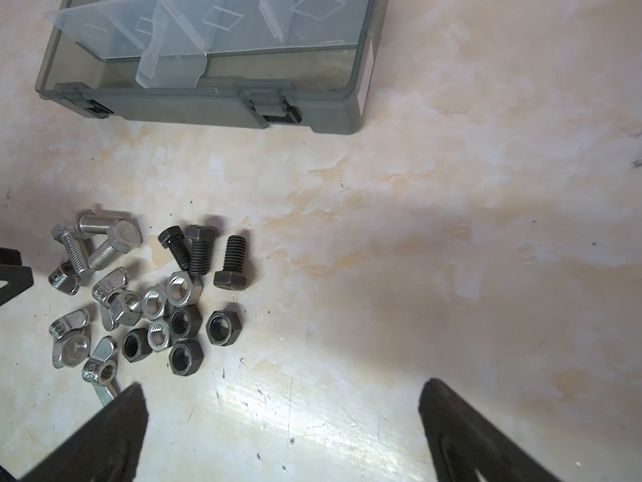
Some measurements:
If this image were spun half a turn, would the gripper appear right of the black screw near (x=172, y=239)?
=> No.
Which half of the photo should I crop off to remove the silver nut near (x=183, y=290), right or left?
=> Left.
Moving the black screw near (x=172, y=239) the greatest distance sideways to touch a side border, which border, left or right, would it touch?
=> Right.
